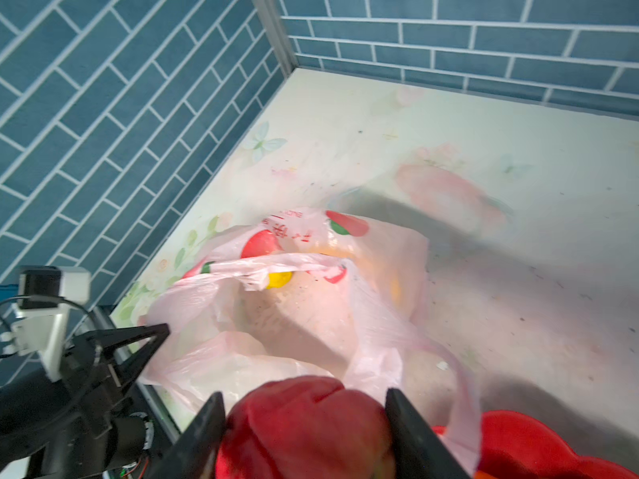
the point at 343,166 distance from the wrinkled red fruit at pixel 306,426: 491 mm
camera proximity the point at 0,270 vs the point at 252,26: The point at 0,270
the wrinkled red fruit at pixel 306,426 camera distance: 71 mm
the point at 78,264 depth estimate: 513 mm
